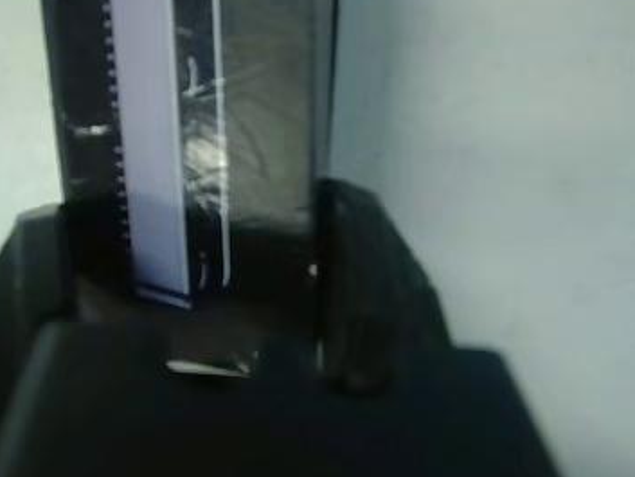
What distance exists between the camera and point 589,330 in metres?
0.136

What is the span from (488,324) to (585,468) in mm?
39

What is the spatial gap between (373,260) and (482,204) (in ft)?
0.203

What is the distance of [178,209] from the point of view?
0.098 meters

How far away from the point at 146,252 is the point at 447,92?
8.9cm

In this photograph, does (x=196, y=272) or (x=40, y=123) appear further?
(x=40, y=123)

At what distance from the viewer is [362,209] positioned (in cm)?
10.0

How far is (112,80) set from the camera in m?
0.094

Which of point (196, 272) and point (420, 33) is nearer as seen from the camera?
point (196, 272)

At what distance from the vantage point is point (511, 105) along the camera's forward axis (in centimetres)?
14.3

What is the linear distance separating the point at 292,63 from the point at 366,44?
6.0 centimetres

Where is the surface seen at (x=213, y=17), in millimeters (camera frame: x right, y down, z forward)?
(-18, -38, 90)

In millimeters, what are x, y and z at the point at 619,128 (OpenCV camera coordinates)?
(73, -27, 141)

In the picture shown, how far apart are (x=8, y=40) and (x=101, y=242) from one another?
0.093 meters

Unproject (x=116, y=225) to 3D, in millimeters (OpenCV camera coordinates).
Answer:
(-39, -2, 99)

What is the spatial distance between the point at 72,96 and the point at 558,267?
0.385 feet

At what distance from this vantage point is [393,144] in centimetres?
14.2

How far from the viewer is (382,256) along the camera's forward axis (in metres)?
0.090

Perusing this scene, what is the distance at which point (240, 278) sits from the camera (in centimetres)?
9.9

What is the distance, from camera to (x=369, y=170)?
0.463 ft
